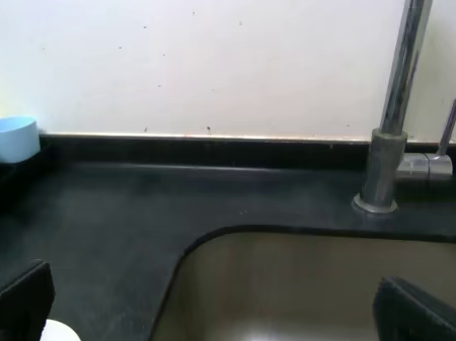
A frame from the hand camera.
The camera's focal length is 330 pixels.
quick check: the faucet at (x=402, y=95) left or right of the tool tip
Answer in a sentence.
To line up with the faucet at (x=402, y=95), the gripper must shift right.
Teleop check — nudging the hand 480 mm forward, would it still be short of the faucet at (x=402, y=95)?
Nope.
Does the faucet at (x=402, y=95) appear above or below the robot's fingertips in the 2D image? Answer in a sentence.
The faucet at (x=402, y=95) appears above the robot's fingertips in the 2D image.
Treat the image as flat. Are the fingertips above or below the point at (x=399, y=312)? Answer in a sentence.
In the image, the fingertips are above the point at (x=399, y=312).
